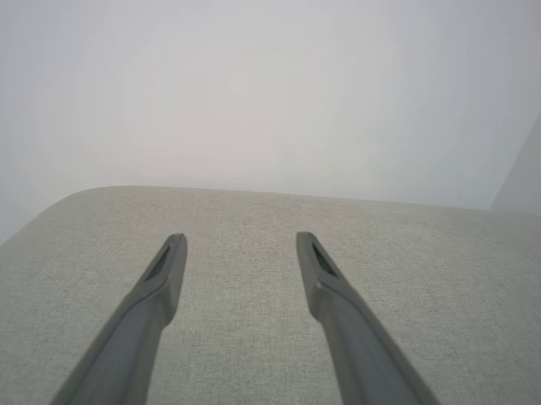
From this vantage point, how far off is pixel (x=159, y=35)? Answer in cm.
52.9 cm.
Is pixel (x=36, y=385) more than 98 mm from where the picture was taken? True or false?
True.
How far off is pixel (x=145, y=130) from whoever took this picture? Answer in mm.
611 mm.
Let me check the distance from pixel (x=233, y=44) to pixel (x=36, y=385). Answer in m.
0.593 m.
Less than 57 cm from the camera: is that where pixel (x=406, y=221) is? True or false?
True.
